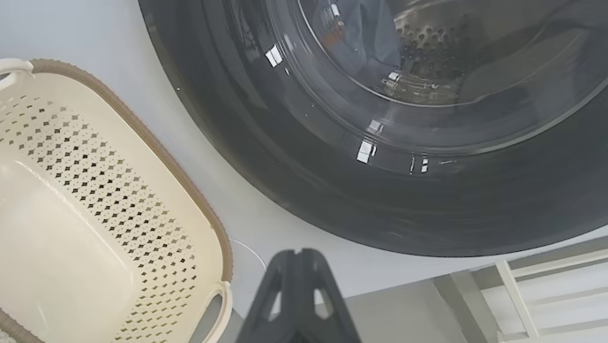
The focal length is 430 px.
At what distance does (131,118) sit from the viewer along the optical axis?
1.442 ft

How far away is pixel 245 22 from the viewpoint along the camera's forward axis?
0.353 metres

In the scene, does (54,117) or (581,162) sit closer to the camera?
(581,162)

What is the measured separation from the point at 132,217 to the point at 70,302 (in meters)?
0.111

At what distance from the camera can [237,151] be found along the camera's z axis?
1.311 feet

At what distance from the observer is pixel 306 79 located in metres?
0.401

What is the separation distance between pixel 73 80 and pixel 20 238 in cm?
17.9

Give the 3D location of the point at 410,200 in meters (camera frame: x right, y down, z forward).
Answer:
(0.098, 0.027, 0.391)

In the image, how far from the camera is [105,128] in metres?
0.442

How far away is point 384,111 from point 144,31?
0.765 ft

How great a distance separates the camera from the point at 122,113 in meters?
0.435

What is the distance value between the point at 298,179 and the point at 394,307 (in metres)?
0.883

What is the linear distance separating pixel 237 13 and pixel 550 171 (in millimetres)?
282

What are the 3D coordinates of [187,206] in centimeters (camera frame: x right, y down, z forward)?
(-12.9, 4.0, 48.3)

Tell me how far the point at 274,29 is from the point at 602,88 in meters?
0.268

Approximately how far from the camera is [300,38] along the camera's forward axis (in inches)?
15.74

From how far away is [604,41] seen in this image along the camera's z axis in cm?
32.5

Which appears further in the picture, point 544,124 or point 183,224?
point 183,224

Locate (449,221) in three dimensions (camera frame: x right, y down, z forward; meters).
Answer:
(0.132, 0.046, 0.386)

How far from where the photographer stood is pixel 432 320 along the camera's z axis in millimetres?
1369
